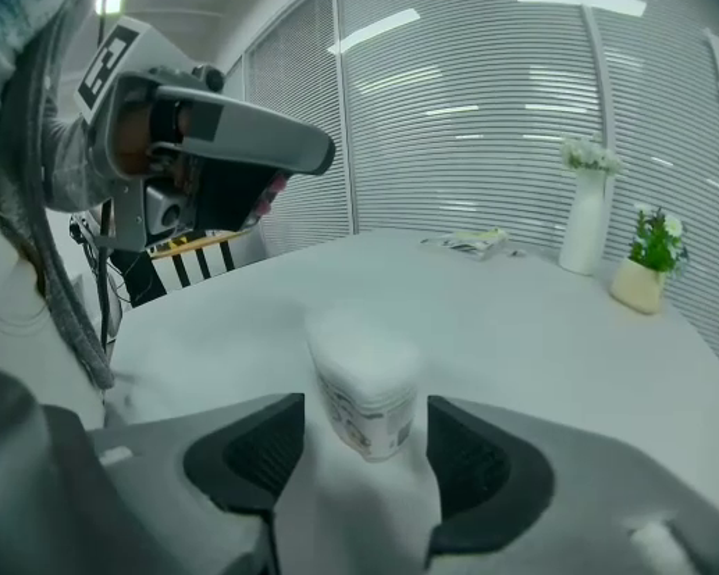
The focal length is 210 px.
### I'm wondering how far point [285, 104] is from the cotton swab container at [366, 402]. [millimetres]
1721

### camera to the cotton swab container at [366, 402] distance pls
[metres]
0.091

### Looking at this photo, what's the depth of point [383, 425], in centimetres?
9.9

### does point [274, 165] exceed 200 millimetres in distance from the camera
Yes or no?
no

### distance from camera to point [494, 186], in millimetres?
673

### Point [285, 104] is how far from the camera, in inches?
43.9

